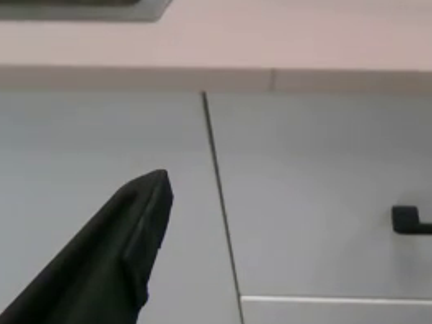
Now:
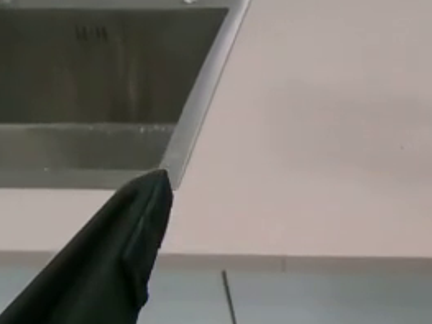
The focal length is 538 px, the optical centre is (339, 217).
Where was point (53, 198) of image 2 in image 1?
[19, 25]
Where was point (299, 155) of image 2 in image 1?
out of view
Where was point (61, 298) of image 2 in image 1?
on the gripper
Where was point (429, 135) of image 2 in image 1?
out of view
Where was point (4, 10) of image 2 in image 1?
out of view
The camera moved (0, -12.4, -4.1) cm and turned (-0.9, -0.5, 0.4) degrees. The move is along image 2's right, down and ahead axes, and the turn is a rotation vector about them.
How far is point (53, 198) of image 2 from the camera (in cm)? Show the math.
Same point in image 1: (19, 25)
Lens distortion: small
Corrected for the turn = (19, 25) rotated by (0.9, 0.5, -0.4) degrees = (22, 19)
Parallax in y = 19 - 198 = -179 px
Pixels from centre = 19 - 217 = -198 px
Depth = (focal length * move down - pixels from centre * move ahead) / parallax = (538 * (-12.4) - (-198) * (-4.1)) / (-179) = (-6671.2 - 811.8) / (-179) = -7483 / (-179) = 41.8 cm
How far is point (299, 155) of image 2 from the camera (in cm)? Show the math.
Same point in image 1: out of view, so can't triangulate
Depth by eye: about 45.5 cm
